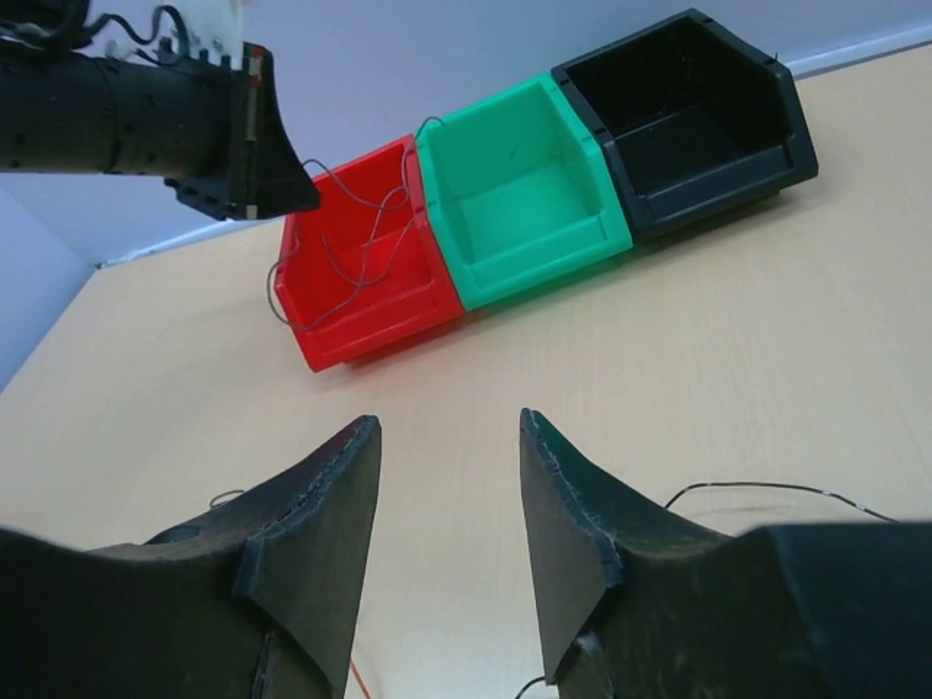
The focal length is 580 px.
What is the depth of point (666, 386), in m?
0.33
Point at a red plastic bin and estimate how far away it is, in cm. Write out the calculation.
Pixel: (412, 297)
Edges: (275, 291), (430, 227)
Apparent size = sqrt((430 - 275)^2 + (291 - 227)^2) = 168 px
Real size: about 11.9 cm
Distance from the camera = focal length * real size / apparent size = 580 * 11.9 / 168 = 41.1 cm
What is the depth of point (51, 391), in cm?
59.8
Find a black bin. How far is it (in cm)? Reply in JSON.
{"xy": [693, 115], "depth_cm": 48.7}
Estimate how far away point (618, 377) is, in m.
0.35
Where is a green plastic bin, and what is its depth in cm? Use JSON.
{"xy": [522, 200], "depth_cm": 49.9}
